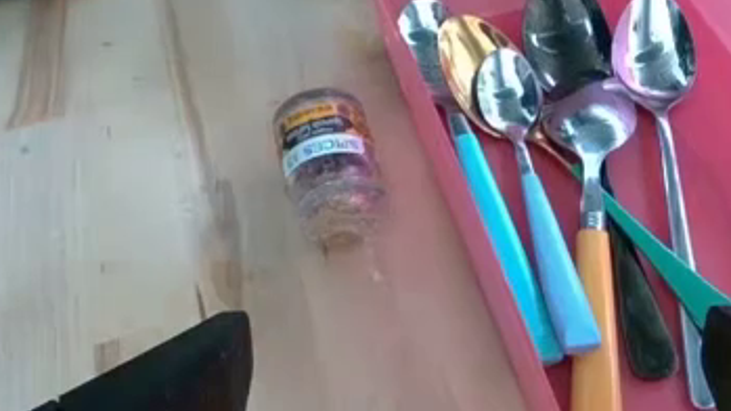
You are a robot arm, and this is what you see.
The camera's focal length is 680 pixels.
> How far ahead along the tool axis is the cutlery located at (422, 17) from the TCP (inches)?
9.6 inches.
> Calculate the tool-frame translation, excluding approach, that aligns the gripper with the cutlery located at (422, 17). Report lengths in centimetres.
Left 1.5 centimetres, then up 3.6 centimetres.
